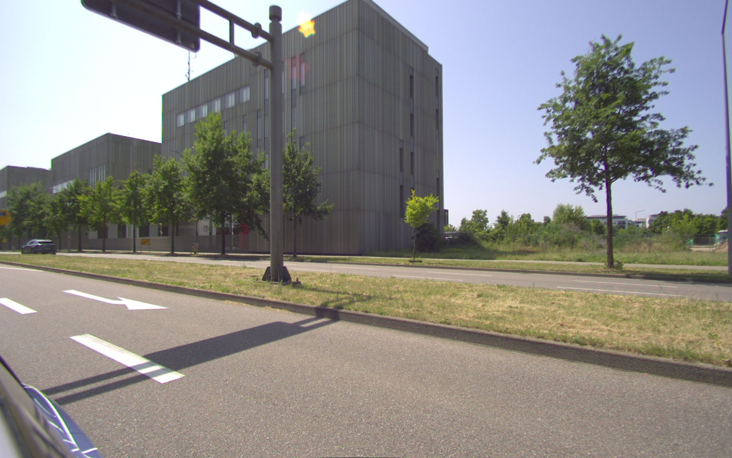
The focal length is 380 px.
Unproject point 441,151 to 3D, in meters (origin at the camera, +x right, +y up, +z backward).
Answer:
(10.47, 9.51, -48.86)

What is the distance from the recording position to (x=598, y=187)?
59.0 feet

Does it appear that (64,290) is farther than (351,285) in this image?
Yes

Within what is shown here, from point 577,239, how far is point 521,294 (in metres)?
42.5

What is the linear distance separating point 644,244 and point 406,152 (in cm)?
2667

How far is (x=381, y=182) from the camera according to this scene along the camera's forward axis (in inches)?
1490

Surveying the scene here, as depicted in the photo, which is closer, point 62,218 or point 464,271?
point 464,271

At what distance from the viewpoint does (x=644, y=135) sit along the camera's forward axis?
16.0 meters

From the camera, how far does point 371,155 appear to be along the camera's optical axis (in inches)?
1444

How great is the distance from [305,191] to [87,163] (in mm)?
71777

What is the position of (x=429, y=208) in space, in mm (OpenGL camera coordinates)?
(4043, 1115, -22293)

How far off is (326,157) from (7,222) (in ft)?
264

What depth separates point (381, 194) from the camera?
124ft

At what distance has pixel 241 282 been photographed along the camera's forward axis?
32.4ft

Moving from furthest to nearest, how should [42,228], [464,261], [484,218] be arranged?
[42,228] > [484,218] > [464,261]

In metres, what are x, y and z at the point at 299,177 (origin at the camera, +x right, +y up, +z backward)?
(-4.57, 3.66, -28.58)

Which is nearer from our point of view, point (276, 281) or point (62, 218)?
point (276, 281)

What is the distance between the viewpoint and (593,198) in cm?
1865

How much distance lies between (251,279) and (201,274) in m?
2.63

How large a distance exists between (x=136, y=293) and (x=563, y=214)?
82.4 metres

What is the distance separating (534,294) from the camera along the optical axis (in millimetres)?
7666

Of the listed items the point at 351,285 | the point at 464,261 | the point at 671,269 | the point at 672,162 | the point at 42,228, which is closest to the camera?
the point at 351,285

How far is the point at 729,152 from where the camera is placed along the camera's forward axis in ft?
48.5
